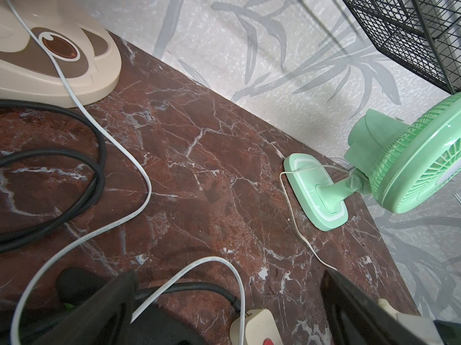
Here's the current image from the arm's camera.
Question: How far off are the gripper fingertips from the green fan at column 405, row 159? (Unit: inches) Leave out the unit.
Answer: 13.1

